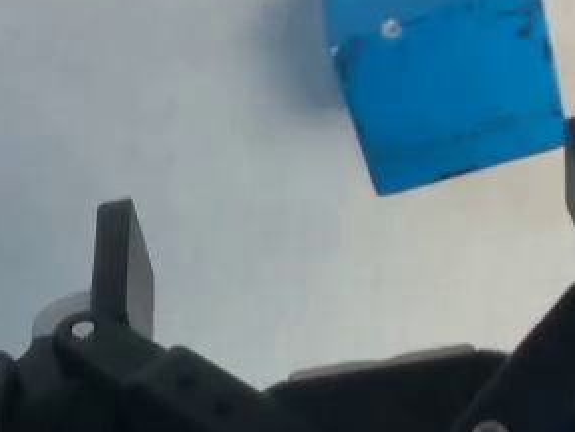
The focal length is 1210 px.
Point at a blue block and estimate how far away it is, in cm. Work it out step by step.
Location: (440, 40)
Edge pixels: (338, 75), (544, 16)
Size in the image = sqrt((544 - 338)^2 + (75 - 16)^2) = 214 px
Actual size: about 4.9 cm
Depth = focal length * actual size / size in the image = 1210 * 4.9 / 214 = 27.7 cm
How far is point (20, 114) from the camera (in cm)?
36.6
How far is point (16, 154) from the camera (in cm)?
37.6
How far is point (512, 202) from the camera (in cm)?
37.9
